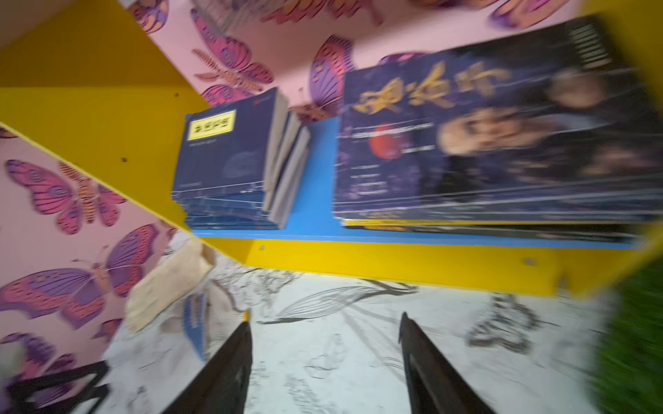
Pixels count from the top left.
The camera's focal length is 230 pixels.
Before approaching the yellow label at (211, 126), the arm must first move sixteen centimetres left and three centimetres up.
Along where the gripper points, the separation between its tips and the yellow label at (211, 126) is twenty-nine centimetres.
